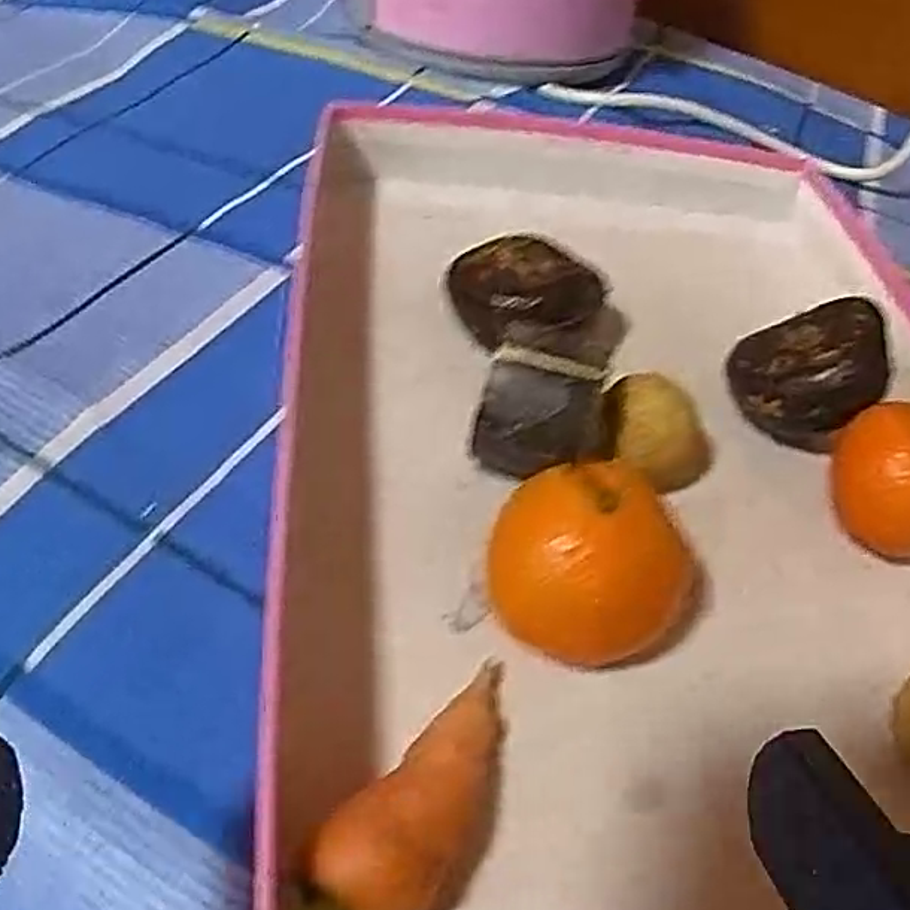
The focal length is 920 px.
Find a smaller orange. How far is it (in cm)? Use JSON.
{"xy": [901, 479], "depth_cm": 19.5}
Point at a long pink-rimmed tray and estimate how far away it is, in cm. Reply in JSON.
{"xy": [279, 624], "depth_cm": 15.3}
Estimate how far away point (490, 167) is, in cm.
31.9
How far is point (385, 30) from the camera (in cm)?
40.6
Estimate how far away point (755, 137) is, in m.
0.387
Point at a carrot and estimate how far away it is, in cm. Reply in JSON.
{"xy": [406, 833], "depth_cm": 13.8}
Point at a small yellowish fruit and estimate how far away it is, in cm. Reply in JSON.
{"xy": [655, 427], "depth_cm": 21.0}
